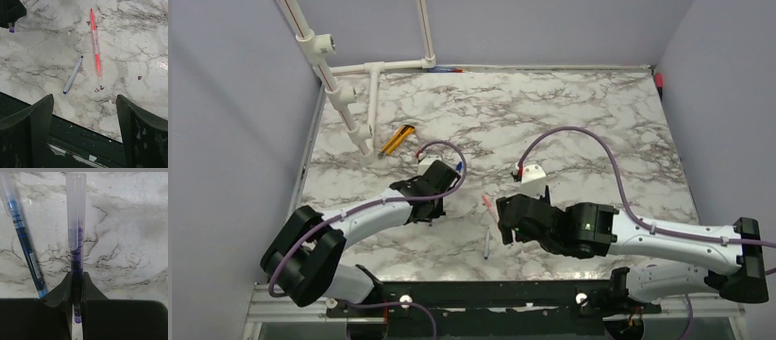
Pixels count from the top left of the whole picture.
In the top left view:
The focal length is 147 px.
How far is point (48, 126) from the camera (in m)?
0.130
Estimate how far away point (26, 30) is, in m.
0.320
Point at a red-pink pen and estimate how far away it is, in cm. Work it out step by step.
Position in the image: (95, 44)
Edges: (91, 8), (99, 79)
Span in the image = sqrt((99 - 91)^2 + (79 - 8)^2) = 71 px
True span: about 14.4 cm
Depth = focal length * true span / span in the image = 147 * 14.4 / 71 = 29.8 cm
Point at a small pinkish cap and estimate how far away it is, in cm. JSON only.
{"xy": [166, 9], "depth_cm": 28.0}
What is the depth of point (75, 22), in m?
0.305
